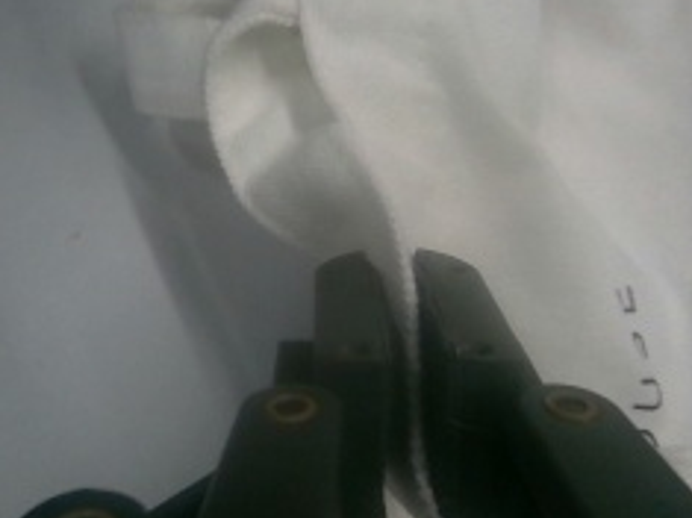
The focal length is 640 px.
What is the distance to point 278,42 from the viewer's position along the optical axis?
107 mm

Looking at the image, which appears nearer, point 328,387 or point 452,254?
point 328,387

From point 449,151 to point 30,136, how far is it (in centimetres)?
11.4

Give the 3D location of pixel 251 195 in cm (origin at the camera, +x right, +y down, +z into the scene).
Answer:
(-1.7, -1.1, 11.4)

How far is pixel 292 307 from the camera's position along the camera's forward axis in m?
0.158

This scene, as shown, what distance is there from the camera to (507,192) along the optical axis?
0.120 meters

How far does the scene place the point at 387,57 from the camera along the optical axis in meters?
0.107

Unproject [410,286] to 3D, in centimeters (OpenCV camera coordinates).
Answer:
(0.9, 0.4, 9.3)

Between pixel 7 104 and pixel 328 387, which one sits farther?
pixel 7 104

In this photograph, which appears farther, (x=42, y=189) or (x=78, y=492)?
(x=42, y=189)

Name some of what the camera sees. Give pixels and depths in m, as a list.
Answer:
- shirt (596,139): 0.166 m

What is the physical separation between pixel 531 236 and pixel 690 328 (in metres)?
0.046

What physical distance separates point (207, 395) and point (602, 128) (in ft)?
0.392

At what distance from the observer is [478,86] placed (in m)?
0.117

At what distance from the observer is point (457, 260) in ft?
0.331

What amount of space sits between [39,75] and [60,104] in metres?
0.012

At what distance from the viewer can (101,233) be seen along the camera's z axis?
157 mm

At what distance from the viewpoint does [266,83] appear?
0.361ft
